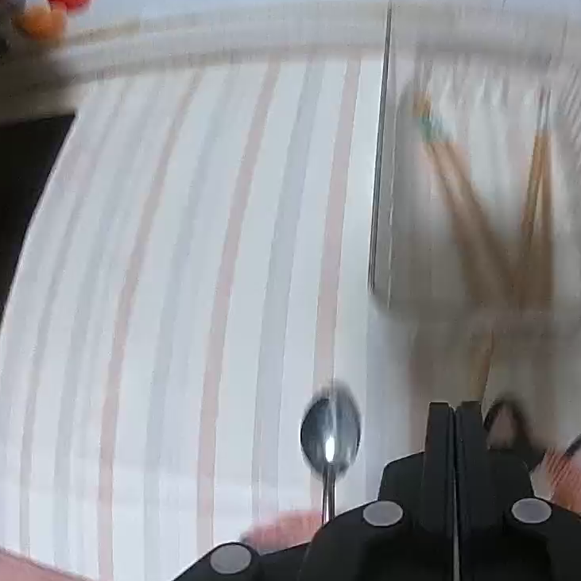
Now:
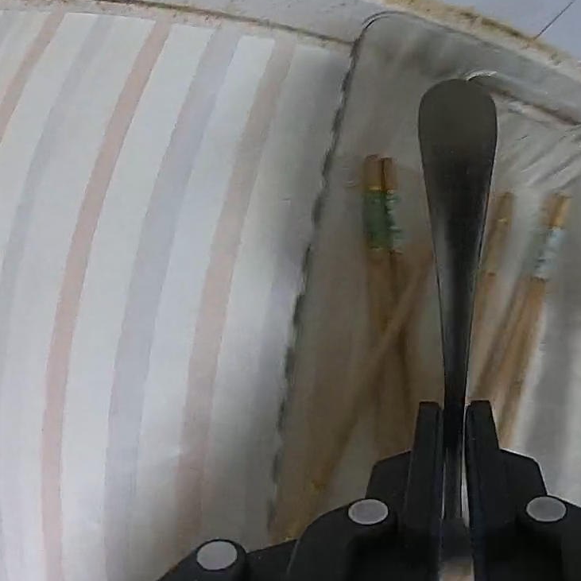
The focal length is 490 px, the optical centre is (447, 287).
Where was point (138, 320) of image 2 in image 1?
[289, 203]
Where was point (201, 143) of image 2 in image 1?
[316, 111]
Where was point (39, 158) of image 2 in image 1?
[209, 136]
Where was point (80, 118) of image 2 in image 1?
[234, 113]
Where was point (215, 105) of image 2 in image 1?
[320, 93]
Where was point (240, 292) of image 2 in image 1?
[354, 178]
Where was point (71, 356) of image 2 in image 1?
[242, 231]
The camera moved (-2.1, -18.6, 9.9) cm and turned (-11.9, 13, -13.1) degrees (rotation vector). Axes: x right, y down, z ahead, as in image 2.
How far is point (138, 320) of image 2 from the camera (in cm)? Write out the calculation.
Match in image 1: (289, 203)
Lens distortion: too large to triangulate
Depth by eye ≈ 20.6 cm
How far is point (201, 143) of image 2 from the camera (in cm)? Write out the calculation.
Match in image 1: (316, 111)
Lens distortion: too large to triangulate
Depth by eye ≈ 22.9 cm
